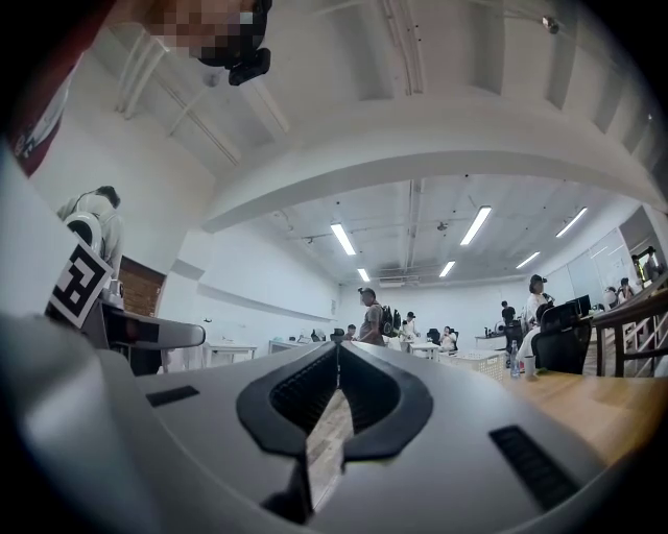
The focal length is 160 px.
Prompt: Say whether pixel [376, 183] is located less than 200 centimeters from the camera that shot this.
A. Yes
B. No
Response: A. Yes

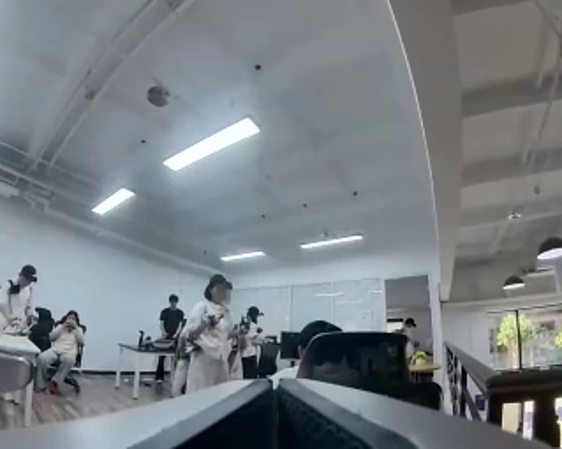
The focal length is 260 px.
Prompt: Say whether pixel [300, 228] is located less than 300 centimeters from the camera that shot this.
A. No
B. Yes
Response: A. No

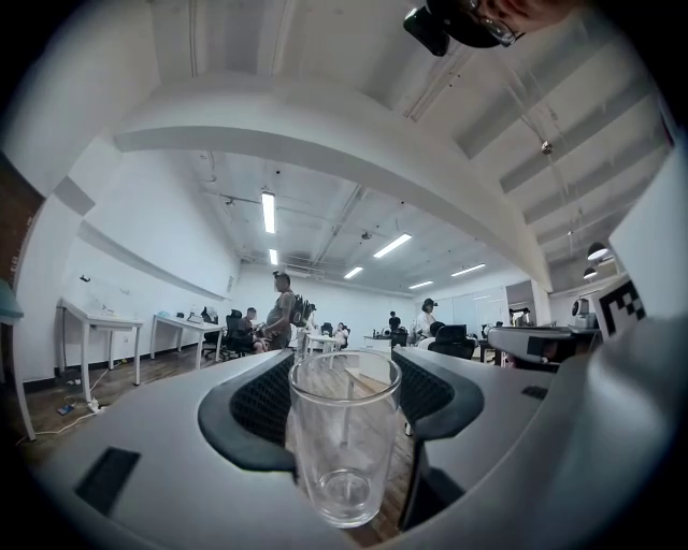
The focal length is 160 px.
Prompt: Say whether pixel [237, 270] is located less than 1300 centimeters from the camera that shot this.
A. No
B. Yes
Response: B. Yes

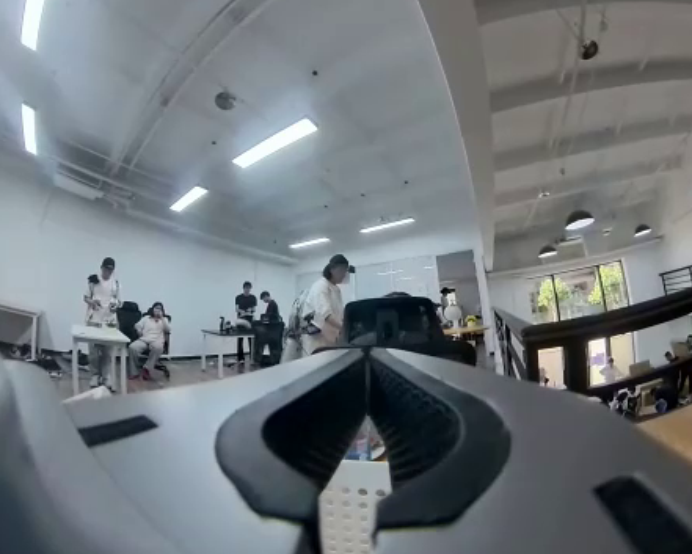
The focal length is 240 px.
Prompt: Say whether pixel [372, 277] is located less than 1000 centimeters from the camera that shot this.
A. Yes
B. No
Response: A. Yes

